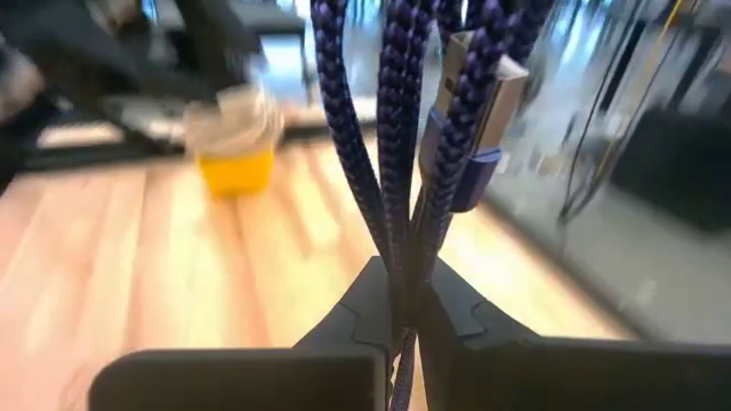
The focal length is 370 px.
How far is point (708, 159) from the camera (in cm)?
193.5
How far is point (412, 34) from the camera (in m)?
0.063
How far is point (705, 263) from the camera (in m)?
1.898
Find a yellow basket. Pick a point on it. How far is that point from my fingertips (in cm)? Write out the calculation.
Where the fingertips would meet: at (398, 271), depth: about 10.9 cm
Yellow basket: at (237, 176), depth: about 58.3 cm
Ahead = object depth - fingertip depth = 58.3 - 10.9 = 47.4 cm
Right of the fingertips: about -20.7 cm
Down from the fingertips: about -6.9 cm
Total distance = sqrt(ahead^2 + right^2 + down^2) = sqrt(47.4^2 + (-20.7)^2 + (-6.9)^2) = 52.2 cm
